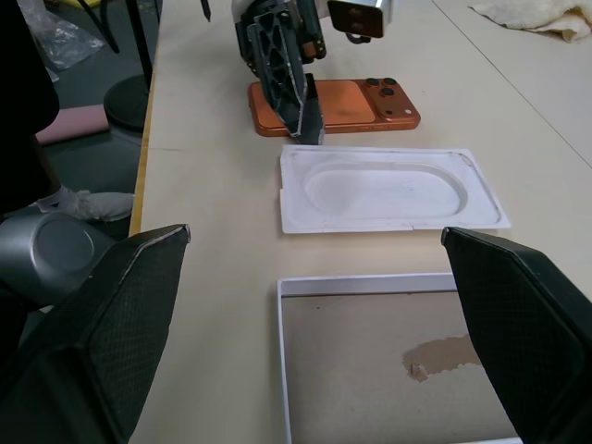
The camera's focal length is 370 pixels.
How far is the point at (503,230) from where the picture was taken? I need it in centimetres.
26.2 centimetres

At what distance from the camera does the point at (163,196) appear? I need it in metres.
0.266 metres

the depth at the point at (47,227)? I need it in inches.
13.6 inches

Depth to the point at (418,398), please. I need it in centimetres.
18.3 centimetres

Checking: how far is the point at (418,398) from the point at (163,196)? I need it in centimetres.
20.8 centimetres

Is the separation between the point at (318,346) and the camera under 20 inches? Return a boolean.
true

